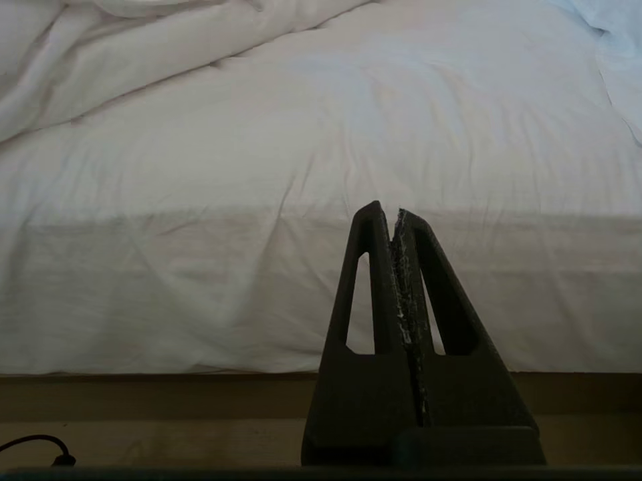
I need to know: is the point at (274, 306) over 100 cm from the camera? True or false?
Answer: false
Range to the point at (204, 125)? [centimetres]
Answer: approximately 46.9 cm
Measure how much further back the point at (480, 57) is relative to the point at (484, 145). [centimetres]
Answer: approximately 14.4 cm
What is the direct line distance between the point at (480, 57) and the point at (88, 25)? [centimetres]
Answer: approximately 45.8 cm
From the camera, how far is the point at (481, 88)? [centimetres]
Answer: approximately 46.7 cm
